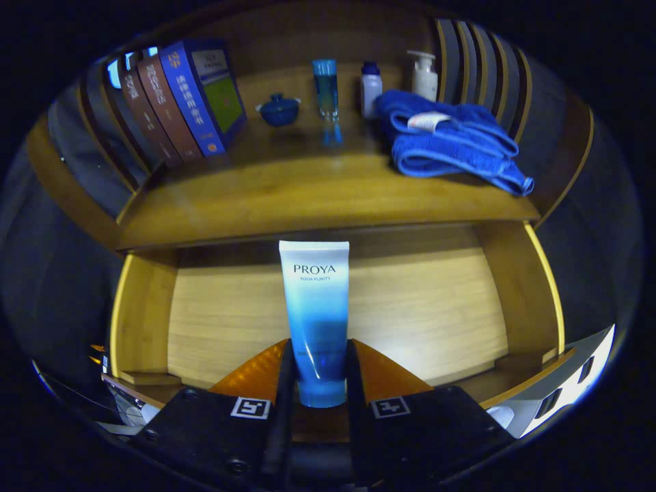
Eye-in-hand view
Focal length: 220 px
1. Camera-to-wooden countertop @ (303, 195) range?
I'd say 21.2 cm.
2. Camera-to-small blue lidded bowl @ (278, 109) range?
I'd say 27.3 cm.
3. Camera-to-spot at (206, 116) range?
I'd say 22.8 cm.
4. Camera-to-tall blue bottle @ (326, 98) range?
I'd say 28.6 cm.
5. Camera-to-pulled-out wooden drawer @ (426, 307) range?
I'd say 24.6 cm.
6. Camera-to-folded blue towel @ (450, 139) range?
I'd say 17.1 cm.
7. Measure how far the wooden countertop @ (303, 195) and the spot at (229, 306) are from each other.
Estimated: 19.4 cm.
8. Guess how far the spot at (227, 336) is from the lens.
Somewhere near 24.6 cm.
